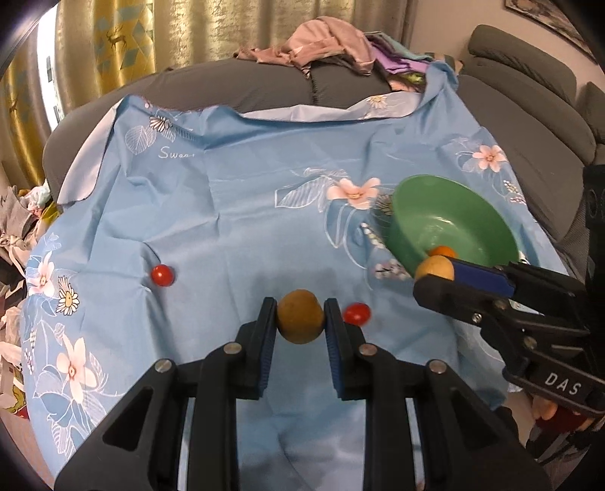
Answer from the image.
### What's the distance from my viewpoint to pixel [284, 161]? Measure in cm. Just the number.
43.7

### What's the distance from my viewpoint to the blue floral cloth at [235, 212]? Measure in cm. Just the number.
30.3

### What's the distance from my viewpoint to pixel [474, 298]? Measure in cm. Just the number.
8.5

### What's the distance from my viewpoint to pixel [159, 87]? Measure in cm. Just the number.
36.1

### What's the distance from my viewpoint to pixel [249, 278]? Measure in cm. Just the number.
27.0

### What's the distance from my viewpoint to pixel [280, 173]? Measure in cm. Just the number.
40.3

